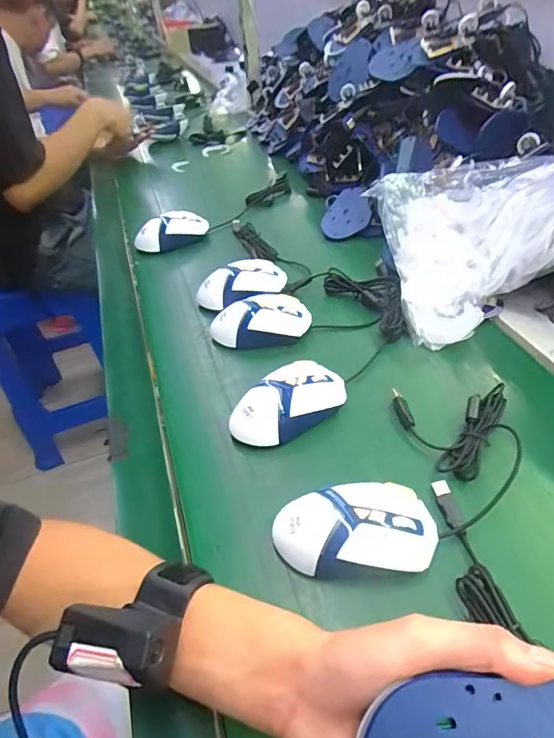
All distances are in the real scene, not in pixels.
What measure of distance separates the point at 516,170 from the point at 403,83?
28.8 centimetres

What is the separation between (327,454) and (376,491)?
8.4 centimetres

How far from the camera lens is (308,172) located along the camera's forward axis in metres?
0.975

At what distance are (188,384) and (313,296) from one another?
0.738 ft

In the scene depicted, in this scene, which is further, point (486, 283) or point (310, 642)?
point (486, 283)

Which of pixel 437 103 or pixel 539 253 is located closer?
pixel 539 253

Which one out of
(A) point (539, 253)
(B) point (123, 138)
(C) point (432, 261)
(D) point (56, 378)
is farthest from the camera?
(D) point (56, 378)

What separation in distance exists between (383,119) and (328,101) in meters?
0.208

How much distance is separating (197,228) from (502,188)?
0.481m

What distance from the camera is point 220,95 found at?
153.3 centimetres

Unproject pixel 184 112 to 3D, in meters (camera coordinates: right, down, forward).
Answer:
(-0.313, -0.868, 1.522)

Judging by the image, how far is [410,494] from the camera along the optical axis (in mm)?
354

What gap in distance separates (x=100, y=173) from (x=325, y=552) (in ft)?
3.906

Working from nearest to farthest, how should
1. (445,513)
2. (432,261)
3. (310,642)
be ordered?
1. (310,642)
2. (445,513)
3. (432,261)

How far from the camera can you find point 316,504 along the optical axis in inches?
13.78

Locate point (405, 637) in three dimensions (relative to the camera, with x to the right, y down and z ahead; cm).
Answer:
(6.3, 13.2, 22.1)

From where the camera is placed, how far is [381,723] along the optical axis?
20.8 centimetres

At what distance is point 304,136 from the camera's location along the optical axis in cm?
104.3

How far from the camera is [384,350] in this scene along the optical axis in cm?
53.3

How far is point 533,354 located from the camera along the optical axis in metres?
0.508

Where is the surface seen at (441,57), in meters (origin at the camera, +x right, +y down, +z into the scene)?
(0.275, -0.521, 0.750)

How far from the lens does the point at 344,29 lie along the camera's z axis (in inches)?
39.93
